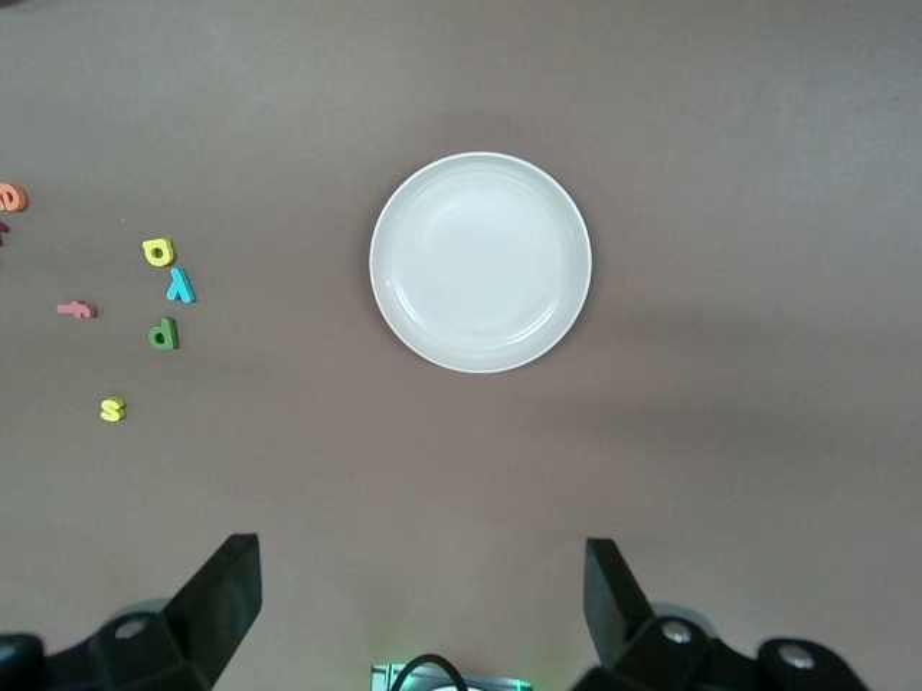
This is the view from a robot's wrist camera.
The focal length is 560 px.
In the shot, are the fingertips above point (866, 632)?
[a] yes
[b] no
a
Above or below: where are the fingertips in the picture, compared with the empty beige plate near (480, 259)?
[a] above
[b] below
b
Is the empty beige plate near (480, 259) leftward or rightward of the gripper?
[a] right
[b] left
a
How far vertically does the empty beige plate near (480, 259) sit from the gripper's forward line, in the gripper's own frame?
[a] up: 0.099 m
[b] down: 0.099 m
a
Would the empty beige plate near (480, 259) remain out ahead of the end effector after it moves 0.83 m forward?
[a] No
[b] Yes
a
